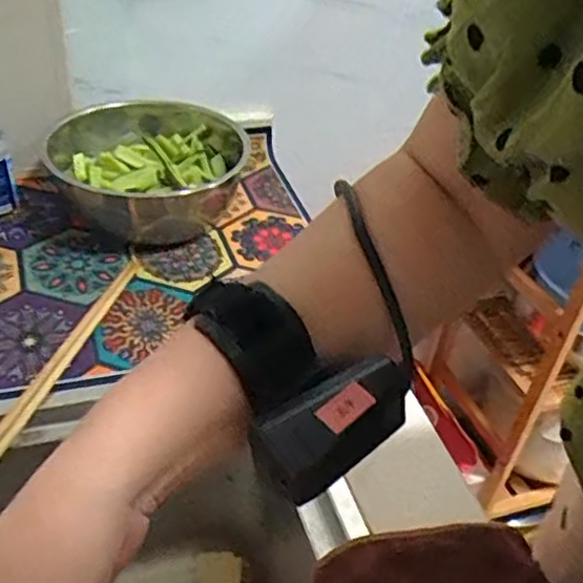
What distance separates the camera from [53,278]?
0.650 m

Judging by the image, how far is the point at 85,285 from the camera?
0.650m

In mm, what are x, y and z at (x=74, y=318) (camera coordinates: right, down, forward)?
(-195, 25, 605)

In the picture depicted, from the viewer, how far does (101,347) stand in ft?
1.889

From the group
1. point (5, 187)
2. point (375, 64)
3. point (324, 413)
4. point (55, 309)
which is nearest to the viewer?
point (324, 413)

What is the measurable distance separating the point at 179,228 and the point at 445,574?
414 mm

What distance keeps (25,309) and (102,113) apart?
0.262 meters

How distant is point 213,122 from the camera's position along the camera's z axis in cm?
79.5

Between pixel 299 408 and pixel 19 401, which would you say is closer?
pixel 299 408

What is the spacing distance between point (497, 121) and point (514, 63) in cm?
2.5

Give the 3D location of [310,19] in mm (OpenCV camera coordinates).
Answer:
(22, -317, 814)

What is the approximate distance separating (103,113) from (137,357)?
32.3cm

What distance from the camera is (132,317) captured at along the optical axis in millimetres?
615

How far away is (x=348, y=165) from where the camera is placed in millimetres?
895

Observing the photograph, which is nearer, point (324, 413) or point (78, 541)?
point (78, 541)

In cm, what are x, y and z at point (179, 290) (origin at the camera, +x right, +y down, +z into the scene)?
(-10.8, -0.1, 65.0)

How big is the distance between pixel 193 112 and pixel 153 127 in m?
0.057

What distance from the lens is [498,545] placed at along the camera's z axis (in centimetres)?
46.1

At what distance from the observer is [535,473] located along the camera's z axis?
47.45 inches

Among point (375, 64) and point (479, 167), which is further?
point (375, 64)

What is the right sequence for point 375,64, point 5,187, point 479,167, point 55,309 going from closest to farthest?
point 479,167, point 55,309, point 5,187, point 375,64

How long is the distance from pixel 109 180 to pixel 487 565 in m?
0.531

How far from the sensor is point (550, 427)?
1.041 meters
